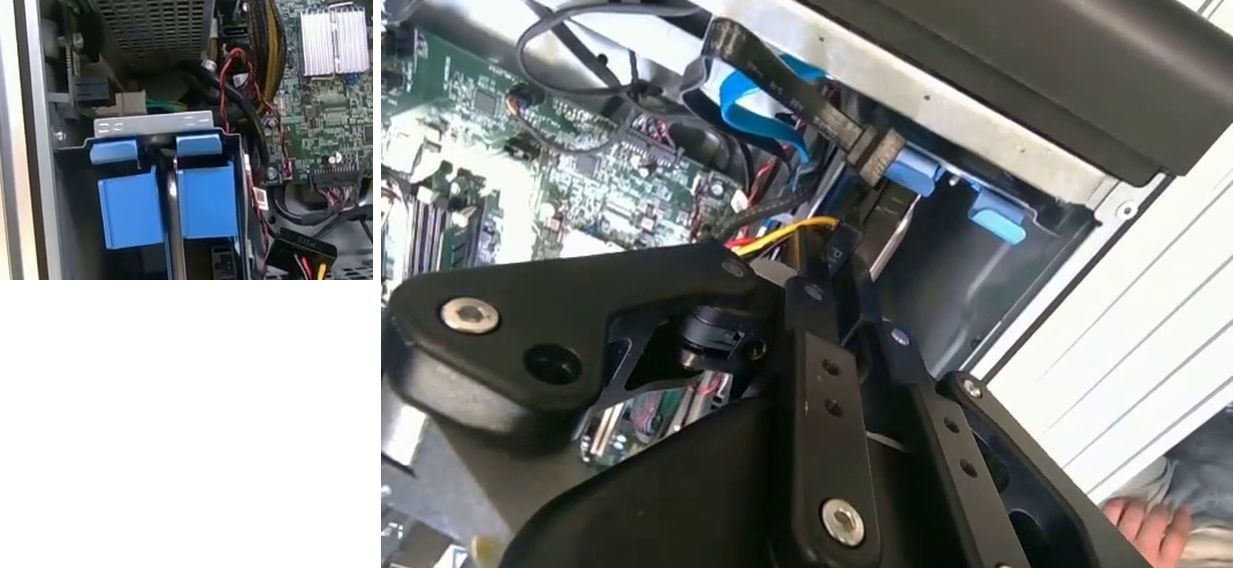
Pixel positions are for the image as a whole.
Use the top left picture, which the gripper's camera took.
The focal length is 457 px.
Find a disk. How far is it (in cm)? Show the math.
Position in the image: (208, 202)
Edge pixels: (205, 169), (210, 238)
Span in the image = √((210 − 205)² + (238 − 169)²) = 69 px
Real span ≈ 2.6 cm
Distance from the camera = focal length × real span / span in the image = 457 × 2.6 / 69 = 17.2 cm
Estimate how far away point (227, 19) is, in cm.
30.5
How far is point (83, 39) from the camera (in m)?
0.192
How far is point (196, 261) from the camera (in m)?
0.179
